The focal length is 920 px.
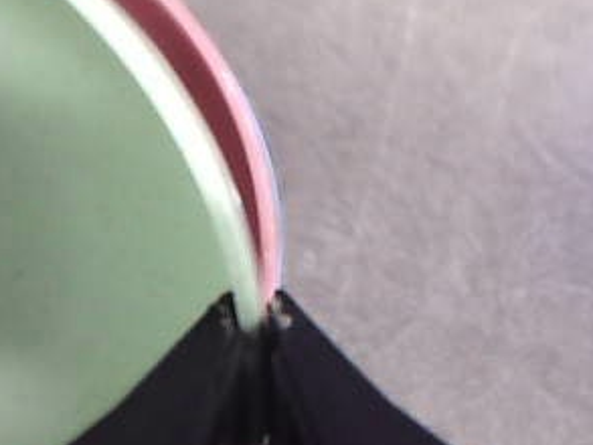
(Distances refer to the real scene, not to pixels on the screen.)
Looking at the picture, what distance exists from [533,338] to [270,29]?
12.7cm

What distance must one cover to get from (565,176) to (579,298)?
0.124 feet

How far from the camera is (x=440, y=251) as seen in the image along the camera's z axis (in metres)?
0.293

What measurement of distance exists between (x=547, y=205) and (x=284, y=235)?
0.272ft

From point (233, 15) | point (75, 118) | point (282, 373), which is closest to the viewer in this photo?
point (282, 373)

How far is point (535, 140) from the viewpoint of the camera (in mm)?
291

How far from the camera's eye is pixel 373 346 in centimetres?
29.5

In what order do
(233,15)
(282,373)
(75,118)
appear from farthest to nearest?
(233,15) > (75,118) > (282,373)

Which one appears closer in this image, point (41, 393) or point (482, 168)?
point (41, 393)

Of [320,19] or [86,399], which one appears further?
[320,19]

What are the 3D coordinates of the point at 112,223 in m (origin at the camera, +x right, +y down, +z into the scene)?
(-0.031, 0.000, 0.155)

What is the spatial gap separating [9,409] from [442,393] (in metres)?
0.160

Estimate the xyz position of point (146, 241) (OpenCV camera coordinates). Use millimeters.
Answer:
(-25, 3, 153)

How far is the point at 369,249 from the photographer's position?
0.293m

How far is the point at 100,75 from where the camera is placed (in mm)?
144

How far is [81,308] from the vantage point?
0.163 metres

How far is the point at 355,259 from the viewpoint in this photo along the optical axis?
29.4cm

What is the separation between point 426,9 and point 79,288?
0.169m

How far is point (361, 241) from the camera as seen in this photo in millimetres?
293

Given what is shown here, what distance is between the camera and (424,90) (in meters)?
0.290

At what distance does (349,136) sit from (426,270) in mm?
48

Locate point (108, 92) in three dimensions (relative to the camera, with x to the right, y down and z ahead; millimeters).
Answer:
(-30, -21, 145)

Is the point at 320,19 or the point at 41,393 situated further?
the point at 320,19
